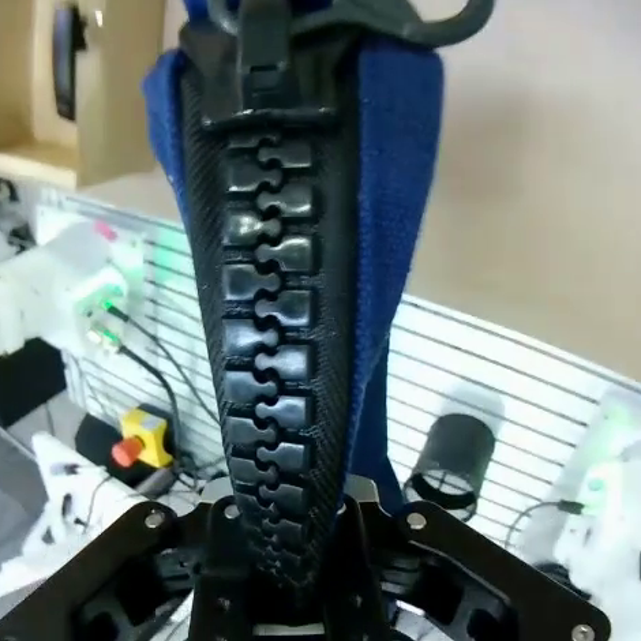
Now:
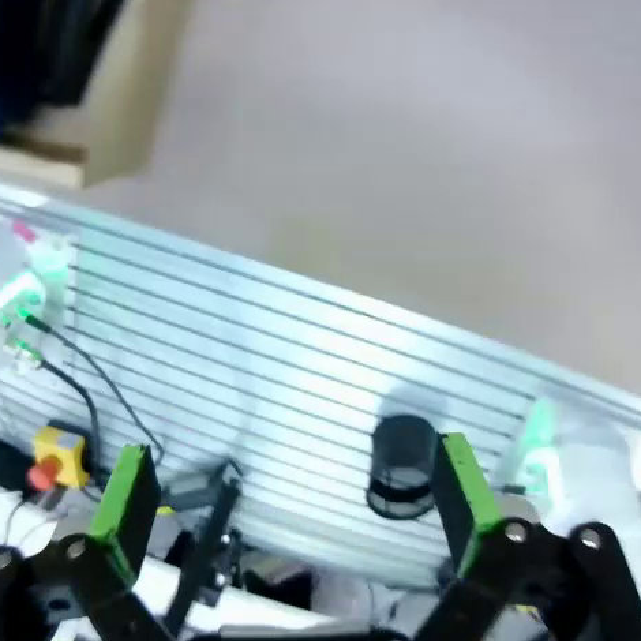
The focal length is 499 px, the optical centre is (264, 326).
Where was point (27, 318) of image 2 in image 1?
[109, 308]
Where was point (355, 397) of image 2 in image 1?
[409, 393]
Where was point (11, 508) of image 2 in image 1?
[98, 481]
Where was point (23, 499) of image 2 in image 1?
[110, 475]
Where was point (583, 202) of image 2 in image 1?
[588, 159]
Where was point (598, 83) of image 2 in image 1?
[583, 13]
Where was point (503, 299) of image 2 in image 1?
[508, 280]
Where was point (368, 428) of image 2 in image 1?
[426, 428]
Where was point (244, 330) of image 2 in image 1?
hidden
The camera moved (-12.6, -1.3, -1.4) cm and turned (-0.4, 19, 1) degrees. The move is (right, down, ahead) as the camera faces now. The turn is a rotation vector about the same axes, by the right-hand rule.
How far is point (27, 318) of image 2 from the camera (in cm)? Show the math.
Match in image 1: (109, 308)
Lens distortion: too large to triangulate
Depth ≈ 57.2 cm
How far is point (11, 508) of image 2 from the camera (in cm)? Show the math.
Match in image 1: (98, 481)
Lens distortion: too large to triangulate
Depth ≈ 65.9 cm
